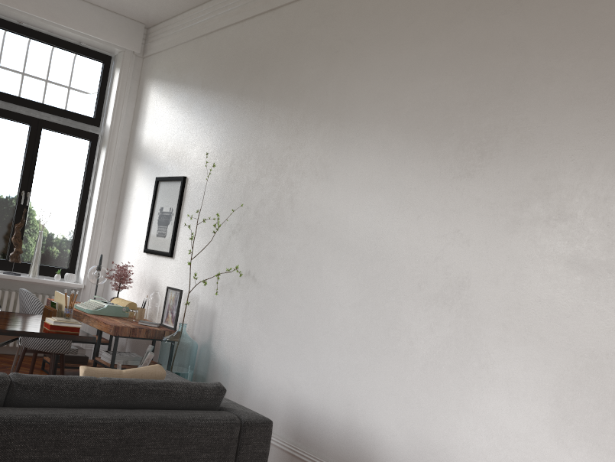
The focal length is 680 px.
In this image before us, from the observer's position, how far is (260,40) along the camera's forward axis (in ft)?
19.9

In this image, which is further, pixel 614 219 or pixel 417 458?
pixel 417 458

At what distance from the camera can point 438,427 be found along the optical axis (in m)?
3.82

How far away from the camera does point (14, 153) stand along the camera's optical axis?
7.45 meters

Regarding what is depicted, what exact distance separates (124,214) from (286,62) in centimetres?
307

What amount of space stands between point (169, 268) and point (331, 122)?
2.51 meters

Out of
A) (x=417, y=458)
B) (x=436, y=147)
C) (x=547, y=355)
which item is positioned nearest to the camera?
(x=547, y=355)

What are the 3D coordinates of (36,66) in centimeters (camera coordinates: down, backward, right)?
(-184, -757, -304)

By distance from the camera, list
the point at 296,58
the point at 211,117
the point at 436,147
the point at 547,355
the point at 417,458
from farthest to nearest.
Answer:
the point at 211,117
the point at 296,58
the point at 436,147
the point at 417,458
the point at 547,355

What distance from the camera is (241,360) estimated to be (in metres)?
5.43

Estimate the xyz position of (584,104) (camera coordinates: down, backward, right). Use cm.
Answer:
(-63, -349, 139)

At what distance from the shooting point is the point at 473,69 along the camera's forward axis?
161 inches

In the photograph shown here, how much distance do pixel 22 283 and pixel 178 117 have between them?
2693 mm

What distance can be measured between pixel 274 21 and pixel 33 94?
325 cm

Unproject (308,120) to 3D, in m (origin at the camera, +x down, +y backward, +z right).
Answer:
(-0.85, -5.29, 0.00)

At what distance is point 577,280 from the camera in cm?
334

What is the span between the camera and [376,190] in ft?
15.0

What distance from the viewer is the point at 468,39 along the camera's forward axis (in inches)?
164

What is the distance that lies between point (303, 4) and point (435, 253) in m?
2.63

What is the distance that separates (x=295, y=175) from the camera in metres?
5.30

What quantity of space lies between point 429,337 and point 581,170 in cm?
125

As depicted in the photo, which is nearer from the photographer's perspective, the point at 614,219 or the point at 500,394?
the point at 614,219

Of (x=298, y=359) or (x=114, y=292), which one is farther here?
(x=114, y=292)
